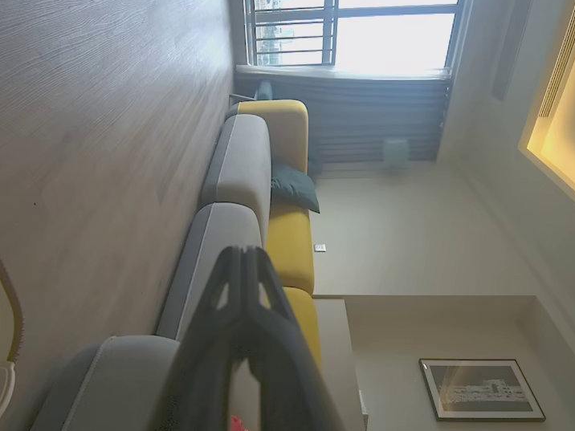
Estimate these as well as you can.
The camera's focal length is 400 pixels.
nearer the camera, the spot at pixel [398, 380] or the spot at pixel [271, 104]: The spot at pixel [398, 380].
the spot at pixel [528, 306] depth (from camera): 3.03 m.
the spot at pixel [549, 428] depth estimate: 2.51 m.
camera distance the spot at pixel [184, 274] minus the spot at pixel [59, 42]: 0.72 m.
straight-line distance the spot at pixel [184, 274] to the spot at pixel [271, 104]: 1.99 m.
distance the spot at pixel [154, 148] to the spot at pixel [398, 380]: 2.22 m.
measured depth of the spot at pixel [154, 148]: 1.44 m.
